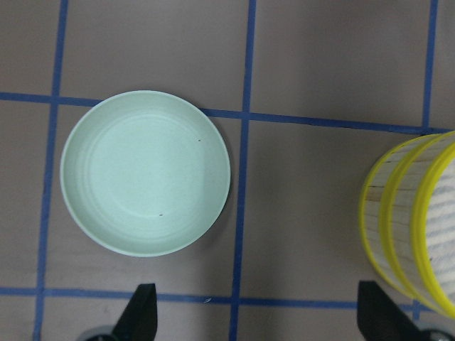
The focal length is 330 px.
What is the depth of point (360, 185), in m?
0.437
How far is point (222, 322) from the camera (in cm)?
42.0
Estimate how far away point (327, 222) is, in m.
0.433
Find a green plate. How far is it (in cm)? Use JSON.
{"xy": [146, 168], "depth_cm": 41.6}
